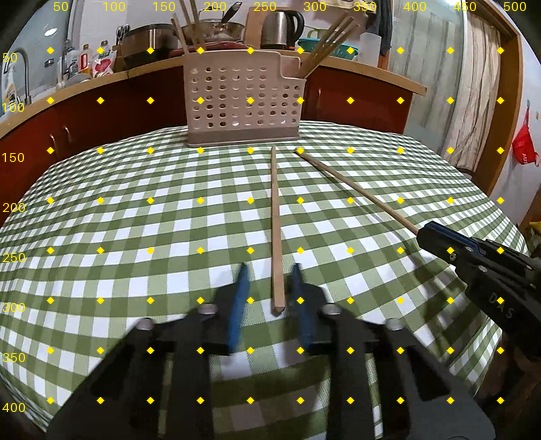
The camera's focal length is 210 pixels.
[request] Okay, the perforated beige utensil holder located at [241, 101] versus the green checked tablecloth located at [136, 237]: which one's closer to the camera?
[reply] green checked tablecloth
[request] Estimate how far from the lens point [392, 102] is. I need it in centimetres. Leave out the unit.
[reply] 54.1
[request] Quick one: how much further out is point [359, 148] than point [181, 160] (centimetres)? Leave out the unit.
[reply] 7.7
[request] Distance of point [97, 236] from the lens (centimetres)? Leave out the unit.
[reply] 14.1
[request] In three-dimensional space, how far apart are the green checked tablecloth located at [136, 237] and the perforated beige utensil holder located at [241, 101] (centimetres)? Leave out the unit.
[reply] 22.8
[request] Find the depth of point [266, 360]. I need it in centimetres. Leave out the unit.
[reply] 8.9
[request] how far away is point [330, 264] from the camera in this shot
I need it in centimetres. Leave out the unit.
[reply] 14.0
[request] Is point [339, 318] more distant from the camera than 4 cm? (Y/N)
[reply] Y
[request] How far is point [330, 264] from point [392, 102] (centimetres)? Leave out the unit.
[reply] 69.7
